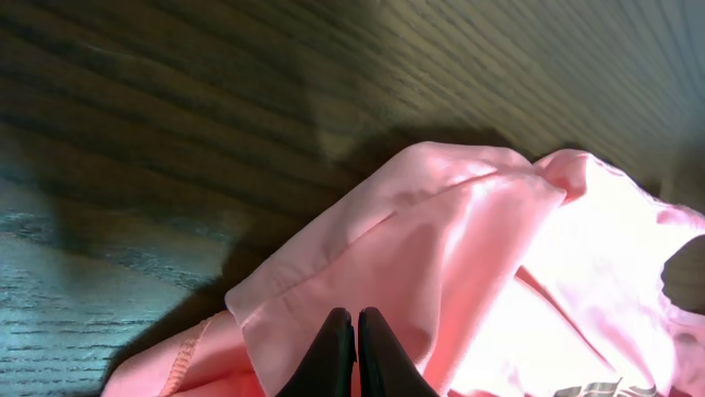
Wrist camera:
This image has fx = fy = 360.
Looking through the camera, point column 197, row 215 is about 10.8 cm away.
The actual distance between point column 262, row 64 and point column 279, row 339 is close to 8.6 cm.
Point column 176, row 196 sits 10.4 cm from the camera.
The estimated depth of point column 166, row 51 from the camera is 9.6 cm.
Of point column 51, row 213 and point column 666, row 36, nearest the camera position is point column 51, row 213.
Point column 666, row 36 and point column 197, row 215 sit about 31.2 cm from each other.
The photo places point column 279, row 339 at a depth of 11.3 cm.
